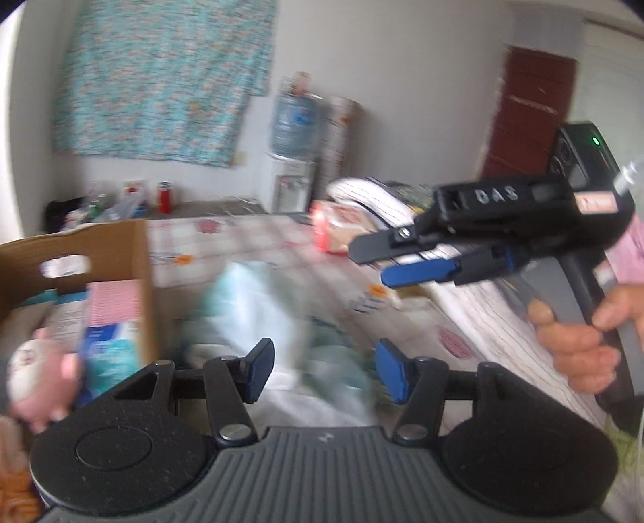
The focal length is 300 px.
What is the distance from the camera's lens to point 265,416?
21.9 centimetres

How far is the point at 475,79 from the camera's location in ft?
7.093

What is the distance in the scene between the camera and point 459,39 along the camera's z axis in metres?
1.881

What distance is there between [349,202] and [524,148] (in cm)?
262.0

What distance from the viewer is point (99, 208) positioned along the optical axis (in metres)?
1.400

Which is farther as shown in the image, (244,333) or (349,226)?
(349,226)

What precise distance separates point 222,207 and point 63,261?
1650 mm

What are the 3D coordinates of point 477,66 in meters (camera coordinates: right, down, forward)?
(1.432, -1.978, 2.092)

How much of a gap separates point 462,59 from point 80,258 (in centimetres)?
299.1

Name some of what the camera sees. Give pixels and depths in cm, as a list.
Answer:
- cardboard box (121,258): 37.8 cm

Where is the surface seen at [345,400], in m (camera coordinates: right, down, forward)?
(0.018, 0.105, 0.247)

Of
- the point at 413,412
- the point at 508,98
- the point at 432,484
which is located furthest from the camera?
the point at 508,98

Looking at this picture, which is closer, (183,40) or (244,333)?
(244,333)

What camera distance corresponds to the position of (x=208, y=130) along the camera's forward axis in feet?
5.486

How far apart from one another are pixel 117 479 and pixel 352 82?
2294 mm

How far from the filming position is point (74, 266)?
0.345m

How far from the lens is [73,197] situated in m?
1.414

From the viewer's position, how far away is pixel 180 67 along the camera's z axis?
1.363 m
